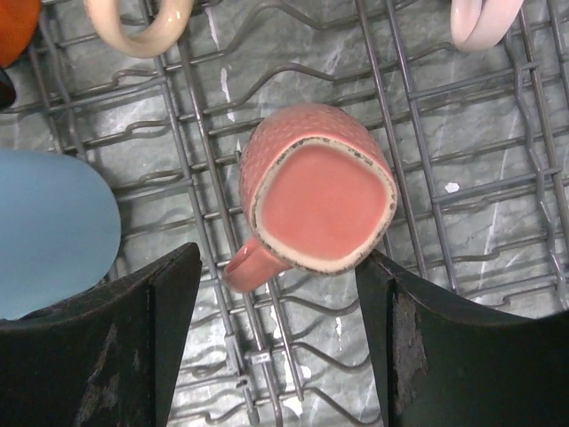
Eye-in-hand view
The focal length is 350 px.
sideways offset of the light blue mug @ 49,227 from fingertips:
4.0 in left
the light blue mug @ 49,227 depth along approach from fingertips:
0.3 in
